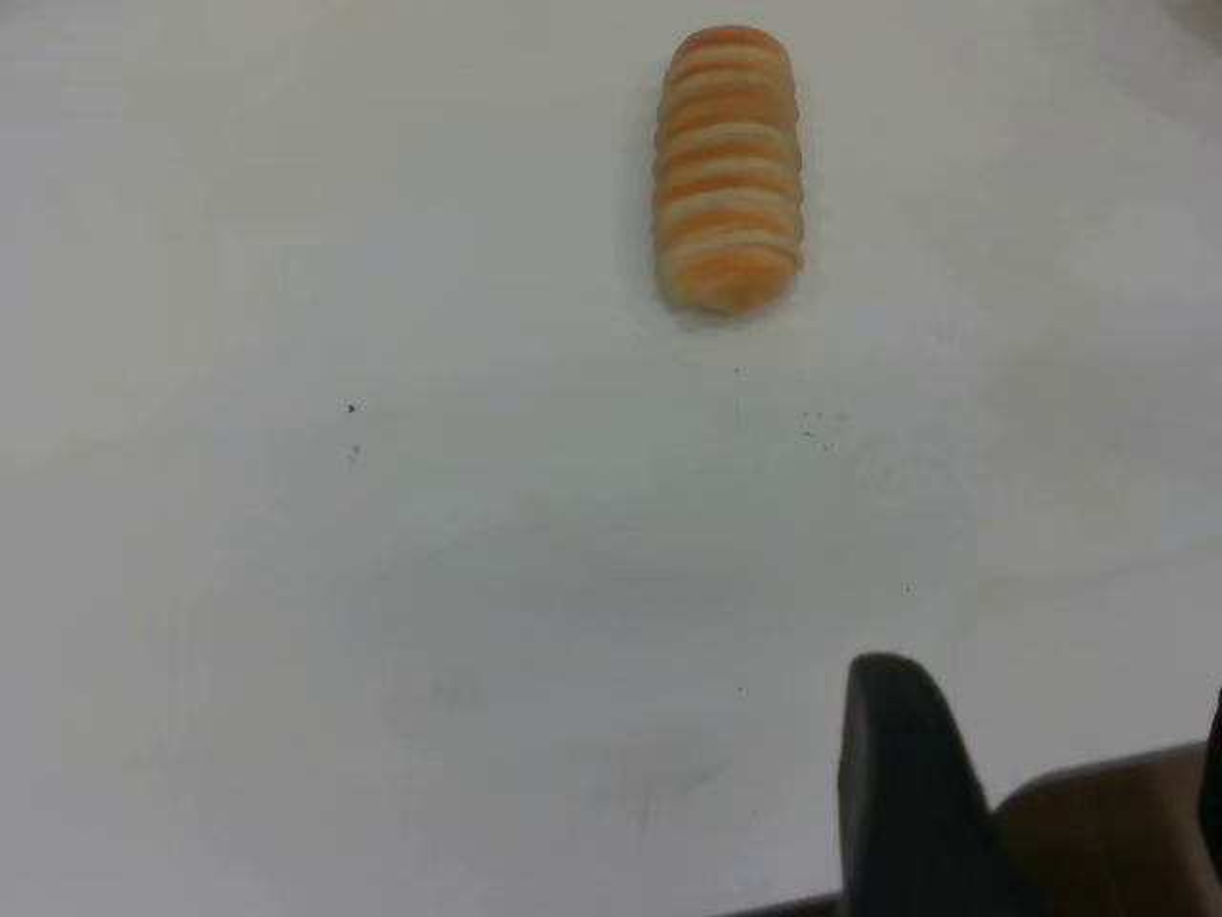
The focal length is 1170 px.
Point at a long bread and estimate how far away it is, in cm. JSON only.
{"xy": [726, 170], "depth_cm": 49.2}
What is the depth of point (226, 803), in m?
0.432
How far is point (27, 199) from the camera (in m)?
0.570
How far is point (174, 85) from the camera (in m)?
0.599
